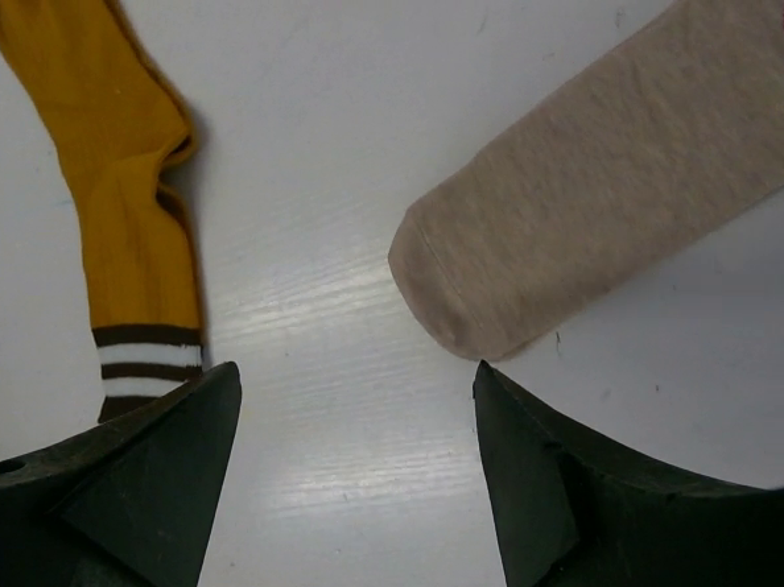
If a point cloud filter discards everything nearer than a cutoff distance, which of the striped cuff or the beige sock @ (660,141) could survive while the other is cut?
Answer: the striped cuff
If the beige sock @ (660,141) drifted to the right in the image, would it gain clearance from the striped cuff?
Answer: yes
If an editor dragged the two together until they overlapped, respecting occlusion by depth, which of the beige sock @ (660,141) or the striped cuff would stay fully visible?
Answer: the beige sock
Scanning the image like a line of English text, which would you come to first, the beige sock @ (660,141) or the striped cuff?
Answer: the striped cuff
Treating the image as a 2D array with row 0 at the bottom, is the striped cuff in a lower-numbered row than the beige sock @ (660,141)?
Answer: yes
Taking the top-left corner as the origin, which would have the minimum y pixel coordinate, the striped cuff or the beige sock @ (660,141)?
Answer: the beige sock
